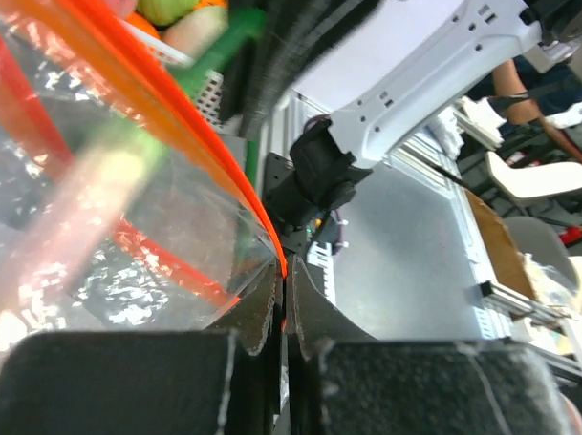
deeper of the surface at x=333, y=176 and the surface at x=402, y=162	surface at x=402, y=162
the surface at x=242, y=320 z distance from camera (cm)	9
point-to-point distance the surface at x=559, y=14–the surface at x=464, y=259 (cm)	55
